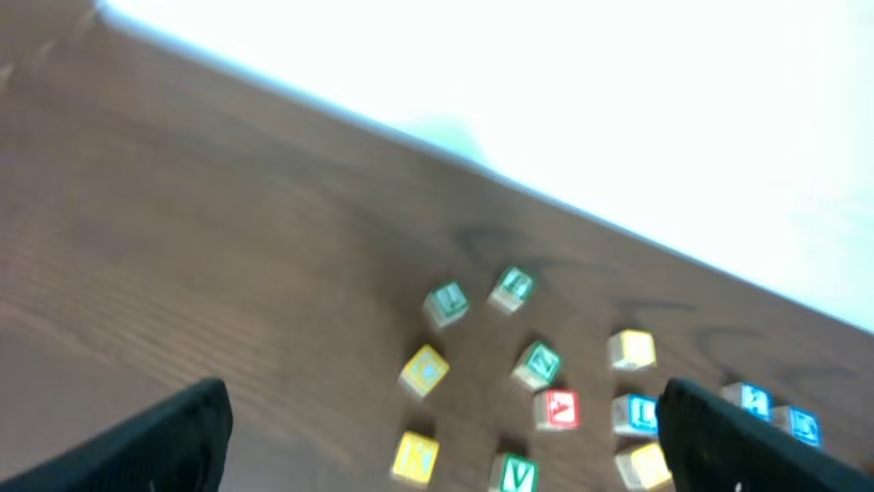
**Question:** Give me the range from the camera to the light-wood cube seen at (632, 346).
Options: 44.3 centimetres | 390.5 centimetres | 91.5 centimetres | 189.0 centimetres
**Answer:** 44.3 centimetres

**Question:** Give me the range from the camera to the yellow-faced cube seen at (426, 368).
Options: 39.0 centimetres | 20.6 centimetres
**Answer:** 39.0 centimetres

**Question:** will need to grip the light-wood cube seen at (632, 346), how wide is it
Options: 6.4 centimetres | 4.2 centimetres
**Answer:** 4.2 centimetres

